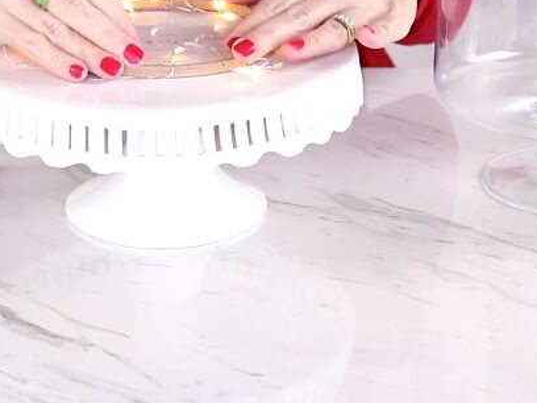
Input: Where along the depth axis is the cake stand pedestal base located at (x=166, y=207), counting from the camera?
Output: About 1.39 metres
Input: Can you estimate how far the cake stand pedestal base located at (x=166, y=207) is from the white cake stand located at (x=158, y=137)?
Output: About 0.09 metres
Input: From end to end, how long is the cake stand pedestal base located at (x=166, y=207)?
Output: About 0.14 metres
